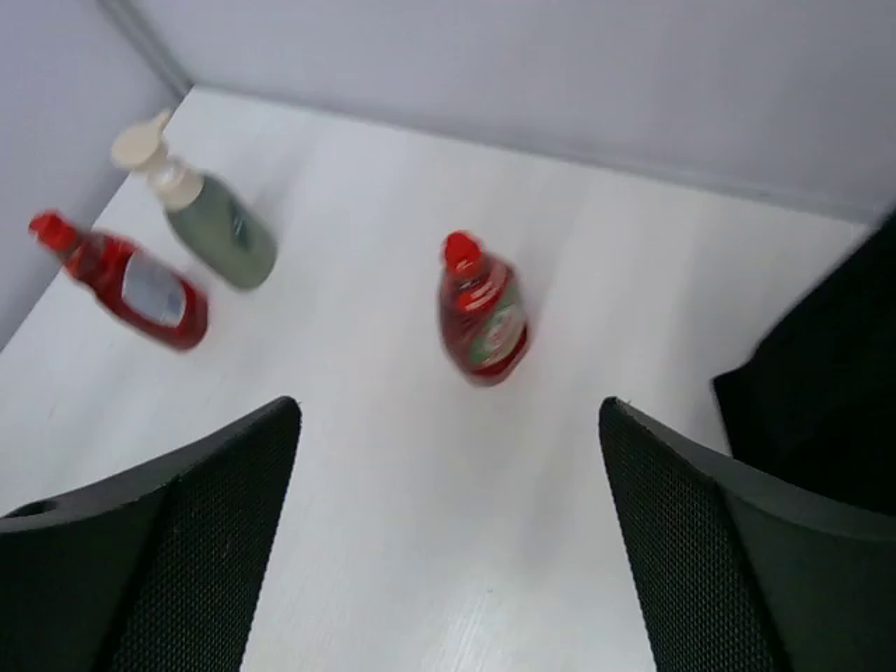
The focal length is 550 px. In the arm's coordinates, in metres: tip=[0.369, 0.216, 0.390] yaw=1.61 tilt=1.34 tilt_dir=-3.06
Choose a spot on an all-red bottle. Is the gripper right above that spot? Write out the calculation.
All-red bottle: pixel (483, 315)
Where the gripper would land: (538, 538)
Error right in the image ≈ -0.022 m
Error up in the image ≈ 0.149 m
Image right, in the arm's axes = (cos(yaw), sin(yaw)) = (cos(1.61), sin(1.61)) = (-0.039, 0.999)
Image up, in the arm's axes = (-sin(yaw), cos(yaw)) = (-0.999, -0.039)
Move = error right × image right + error up × image up = -0.022 × (-0.039, 0.999) + 0.149 × (-0.999, -0.039) = (-0.148, -0.028) m
Goal = tip + move = (0.369, 0.216) + (-0.148, -0.028) = (0.221, 0.188) m
Distance to move = √((-0.148)² + (-0.028)²) = 0.151 m
Lined up (within 0.02 m)? 0.151 ≥ 0.02, so no
